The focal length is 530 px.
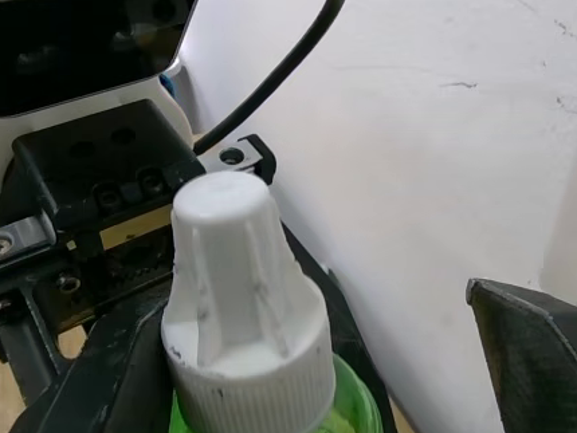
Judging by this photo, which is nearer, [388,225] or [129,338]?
[129,338]

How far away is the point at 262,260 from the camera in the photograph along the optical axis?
2.92 inches

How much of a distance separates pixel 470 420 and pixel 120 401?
0.293 m

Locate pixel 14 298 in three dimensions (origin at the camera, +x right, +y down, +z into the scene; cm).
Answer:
(-6.3, 1.9, 11.9)

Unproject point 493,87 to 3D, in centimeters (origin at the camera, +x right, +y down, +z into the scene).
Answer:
(8.7, -5.5, 22.8)

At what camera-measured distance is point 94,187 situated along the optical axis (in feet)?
0.393

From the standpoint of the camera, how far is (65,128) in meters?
0.124

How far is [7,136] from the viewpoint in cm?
12.1

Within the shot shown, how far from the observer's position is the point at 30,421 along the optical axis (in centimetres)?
6.6

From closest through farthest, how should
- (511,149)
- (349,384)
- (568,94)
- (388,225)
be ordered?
(349,384) < (568,94) < (511,149) < (388,225)

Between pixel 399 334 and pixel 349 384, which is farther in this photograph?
pixel 399 334

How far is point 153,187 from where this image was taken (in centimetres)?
12.4

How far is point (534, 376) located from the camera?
79 millimetres

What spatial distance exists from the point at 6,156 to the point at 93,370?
0.073 metres

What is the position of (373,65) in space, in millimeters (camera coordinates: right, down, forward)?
(49, -87, 309)

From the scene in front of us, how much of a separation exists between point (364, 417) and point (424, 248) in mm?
226

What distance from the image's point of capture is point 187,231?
0.073 m

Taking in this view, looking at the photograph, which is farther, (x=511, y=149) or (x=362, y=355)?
(x=511, y=149)

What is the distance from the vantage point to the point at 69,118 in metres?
0.125

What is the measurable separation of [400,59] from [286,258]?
9.12 inches

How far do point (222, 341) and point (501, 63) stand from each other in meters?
0.192

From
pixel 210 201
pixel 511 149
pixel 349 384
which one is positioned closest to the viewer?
pixel 210 201
